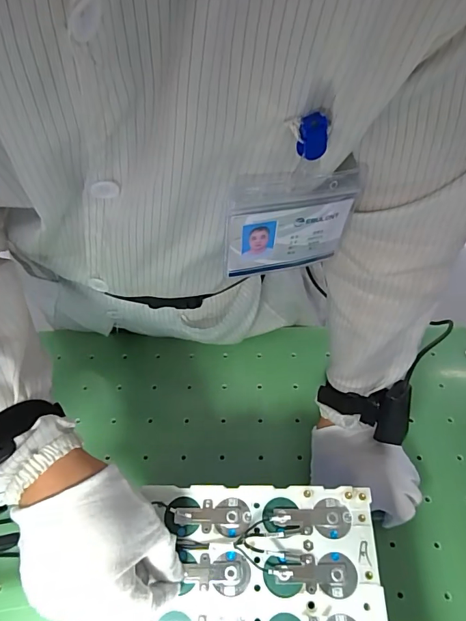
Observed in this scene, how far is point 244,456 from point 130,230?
0.33 meters

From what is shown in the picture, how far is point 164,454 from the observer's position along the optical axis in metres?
0.52

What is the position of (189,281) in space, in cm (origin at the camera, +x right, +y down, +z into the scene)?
(-3.9, -2.5, 36.8)

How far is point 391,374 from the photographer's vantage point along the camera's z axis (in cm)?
42.3

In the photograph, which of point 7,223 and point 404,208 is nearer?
point 404,208

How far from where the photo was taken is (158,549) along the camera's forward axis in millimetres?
281

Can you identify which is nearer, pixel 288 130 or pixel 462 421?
pixel 288 130

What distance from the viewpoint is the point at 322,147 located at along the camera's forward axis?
0.25m

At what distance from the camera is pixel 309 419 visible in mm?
533

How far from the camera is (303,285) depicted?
0.56 metres

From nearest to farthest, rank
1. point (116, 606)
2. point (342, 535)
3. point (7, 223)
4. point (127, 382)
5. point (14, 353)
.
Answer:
point (116, 606)
point (14, 353)
point (342, 535)
point (7, 223)
point (127, 382)

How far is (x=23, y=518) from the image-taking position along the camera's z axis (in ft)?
0.87

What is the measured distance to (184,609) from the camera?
291 mm

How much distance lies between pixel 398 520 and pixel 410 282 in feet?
0.84

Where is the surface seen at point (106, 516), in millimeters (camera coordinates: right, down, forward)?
(-84, 136, 255)

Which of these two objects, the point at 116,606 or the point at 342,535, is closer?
the point at 116,606

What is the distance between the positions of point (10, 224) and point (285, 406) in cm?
38.3

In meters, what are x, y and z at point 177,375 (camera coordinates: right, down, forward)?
(-0.081, 0.096, 0.584)

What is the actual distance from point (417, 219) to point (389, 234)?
0.078 feet

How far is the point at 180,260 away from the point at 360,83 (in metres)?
0.18

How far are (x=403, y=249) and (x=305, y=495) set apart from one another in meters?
0.22

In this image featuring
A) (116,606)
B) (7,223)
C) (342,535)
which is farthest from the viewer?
(7,223)

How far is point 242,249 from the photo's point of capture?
30.8cm
